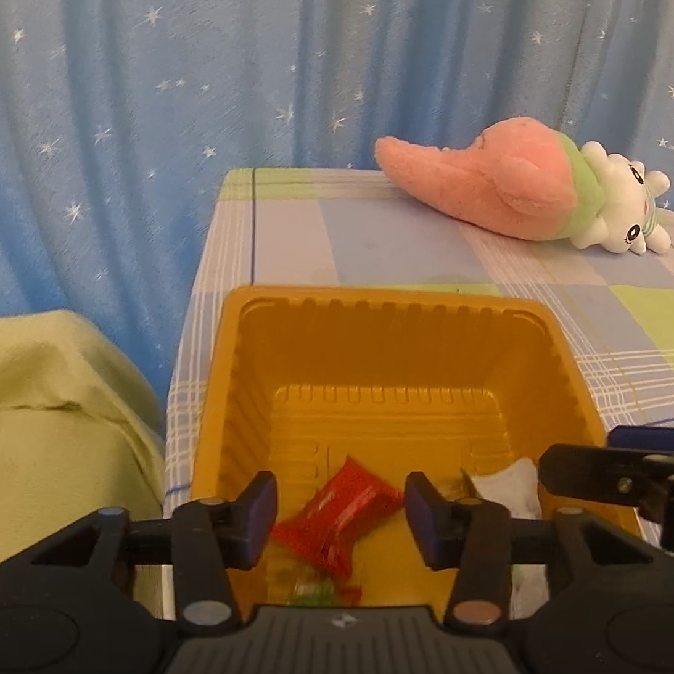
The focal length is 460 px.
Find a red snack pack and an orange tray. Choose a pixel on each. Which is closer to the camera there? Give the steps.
Red snack pack: at (356, 501), depth ≈ 22.4 cm
Orange tray: at (397, 381), depth ≈ 31.1 cm
Depths: 22.4 < 31.1
Closer: red snack pack
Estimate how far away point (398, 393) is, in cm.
31.3
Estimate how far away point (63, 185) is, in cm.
54.7
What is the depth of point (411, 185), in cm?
47.3
